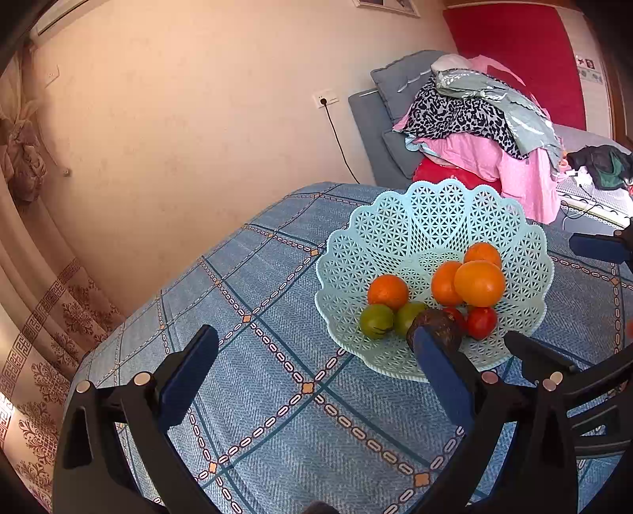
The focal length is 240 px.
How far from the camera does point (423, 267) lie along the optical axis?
24.1 cm

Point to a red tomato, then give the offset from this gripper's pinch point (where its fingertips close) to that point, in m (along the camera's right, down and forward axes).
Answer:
[481,322], offset (0.125, 0.012, 0.016)

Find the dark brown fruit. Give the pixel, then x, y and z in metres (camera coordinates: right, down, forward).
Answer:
(439, 322), at (0.087, 0.044, 0.149)

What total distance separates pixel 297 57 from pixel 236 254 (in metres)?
1.28

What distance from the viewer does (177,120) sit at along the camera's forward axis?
0.83 meters

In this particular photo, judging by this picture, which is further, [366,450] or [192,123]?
[192,123]

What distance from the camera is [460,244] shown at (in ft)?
0.77

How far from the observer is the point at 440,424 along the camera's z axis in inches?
5.11

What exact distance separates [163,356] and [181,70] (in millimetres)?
1179

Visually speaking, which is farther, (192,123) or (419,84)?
(419,84)

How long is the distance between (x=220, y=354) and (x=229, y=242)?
287 mm

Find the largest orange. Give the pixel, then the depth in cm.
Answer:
[480,283], 14.4 cm

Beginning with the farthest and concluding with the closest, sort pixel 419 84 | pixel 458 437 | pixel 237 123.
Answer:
pixel 419 84 > pixel 237 123 > pixel 458 437

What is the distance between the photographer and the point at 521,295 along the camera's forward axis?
145mm

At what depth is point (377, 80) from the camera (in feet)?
3.73

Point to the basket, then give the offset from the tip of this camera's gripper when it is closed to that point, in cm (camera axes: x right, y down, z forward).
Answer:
(435, 214), offset (14.2, -8.8, 12.5)

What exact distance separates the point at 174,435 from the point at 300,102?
1.43 meters

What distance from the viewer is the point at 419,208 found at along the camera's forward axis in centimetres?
26.2

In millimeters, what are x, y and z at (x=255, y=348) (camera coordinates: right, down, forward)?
(-65, 99, 253)

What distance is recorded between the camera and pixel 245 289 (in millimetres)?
338

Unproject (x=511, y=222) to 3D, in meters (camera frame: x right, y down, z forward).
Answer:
(0.194, -0.036, 0.179)
